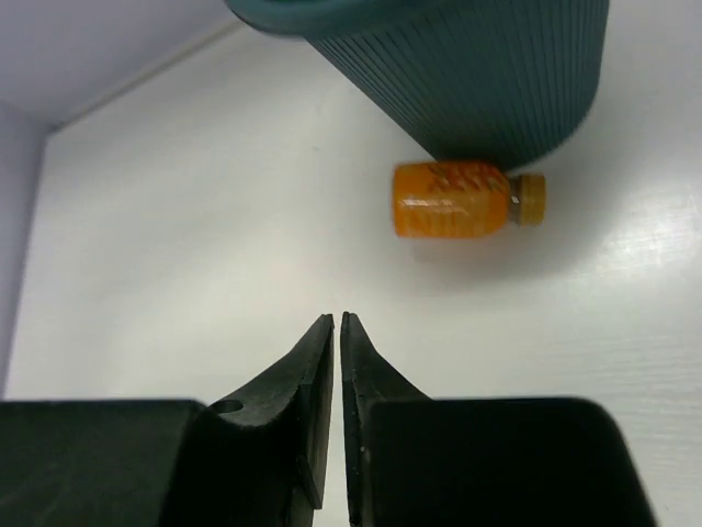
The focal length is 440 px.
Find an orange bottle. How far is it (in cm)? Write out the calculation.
Position in the image: (456, 198)
Endpoints: (393, 199), (544, 199)
Apparent size = 544 - 393 = 151 px
Real size ~ 11.3 cm
Depth = focal length * real size / apparent size = 440 * 11.3 / 151 = 32.9 cm
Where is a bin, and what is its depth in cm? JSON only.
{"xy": [490, 81], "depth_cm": 24.3}
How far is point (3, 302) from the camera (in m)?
0.761
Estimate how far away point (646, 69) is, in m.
0.336
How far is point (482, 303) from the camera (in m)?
0.361
